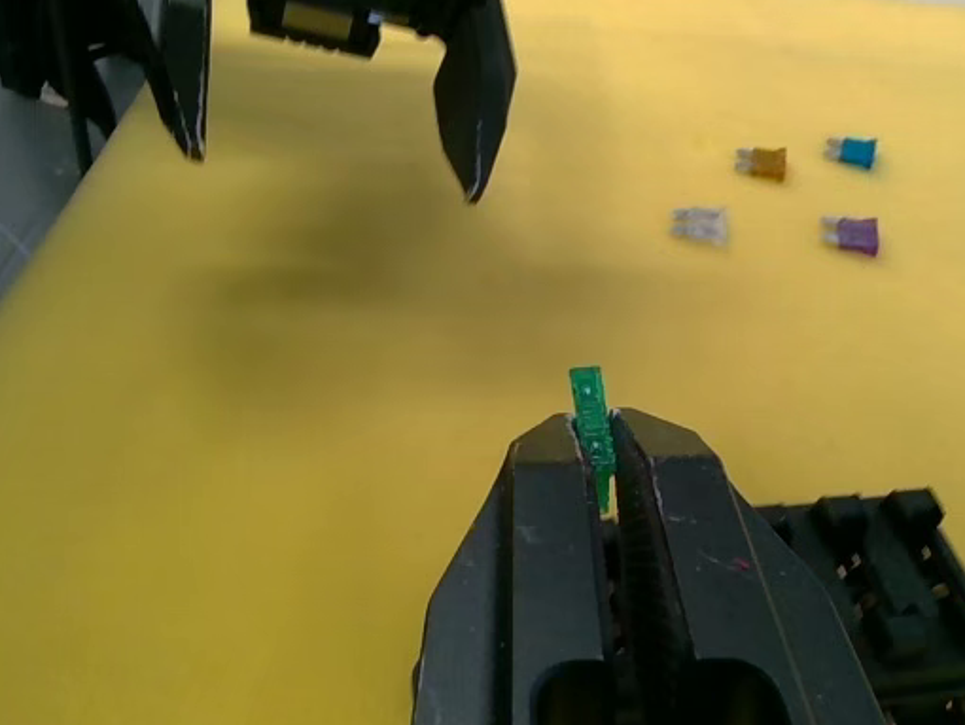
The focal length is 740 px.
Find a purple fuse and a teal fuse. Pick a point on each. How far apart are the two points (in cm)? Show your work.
Purple fuse: pixel (856, 233), depth: about 26.6 cm
Teal fuse: pixel (856, 152), depth: about 30.4 cm
Offset across the image: about 4.4 cm
Depth offset = 30.4 - 26.6 = 3.8 cm
Distance = sqrt(offset across the image^2 + depth offset^2) = sqrt(4.4^2 + 3.8^2) = 5.8 cm
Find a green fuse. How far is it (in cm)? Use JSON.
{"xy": [591, 411], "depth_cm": 10.0}
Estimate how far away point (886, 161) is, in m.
0.31
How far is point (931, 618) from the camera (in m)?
0.13
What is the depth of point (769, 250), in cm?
25.8
